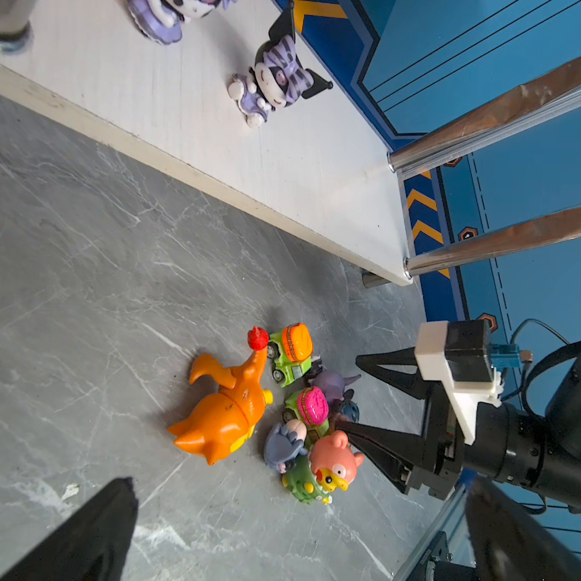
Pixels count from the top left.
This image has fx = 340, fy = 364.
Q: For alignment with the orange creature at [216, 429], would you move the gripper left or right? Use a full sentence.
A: To grasp the orange creature at [216, 429], the jaws have to slide left.
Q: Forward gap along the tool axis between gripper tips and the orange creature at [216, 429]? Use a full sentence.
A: Counting only the direction the gripper points, the orange creature at [216, 429] is ahead of the jaw tips by 0.097 m.
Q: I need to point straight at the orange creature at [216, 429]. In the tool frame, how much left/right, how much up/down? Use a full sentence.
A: To center the orange creature at [216, 429] on the tool axis, the gripper moves 0.051 m left and 0.075 m down.
